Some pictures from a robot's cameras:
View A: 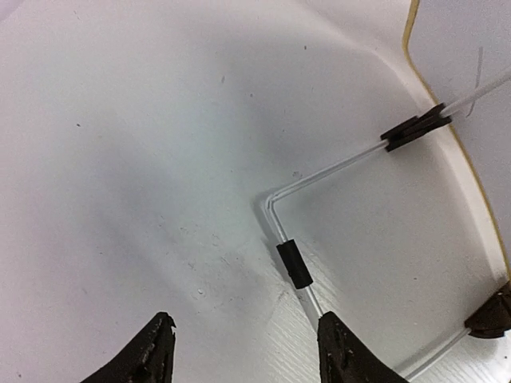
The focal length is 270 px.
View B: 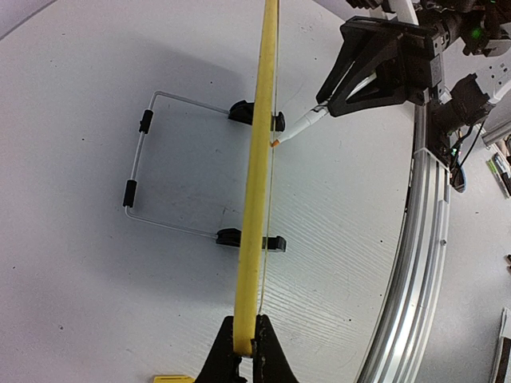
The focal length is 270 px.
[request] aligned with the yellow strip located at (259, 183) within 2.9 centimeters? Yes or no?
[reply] No
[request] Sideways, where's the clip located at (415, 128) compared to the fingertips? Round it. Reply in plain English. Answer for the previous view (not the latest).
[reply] About 12 centimeters to the right.
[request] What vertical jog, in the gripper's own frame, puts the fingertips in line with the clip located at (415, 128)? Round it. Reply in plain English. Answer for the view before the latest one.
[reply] 5 centimeters up in the wrist view.
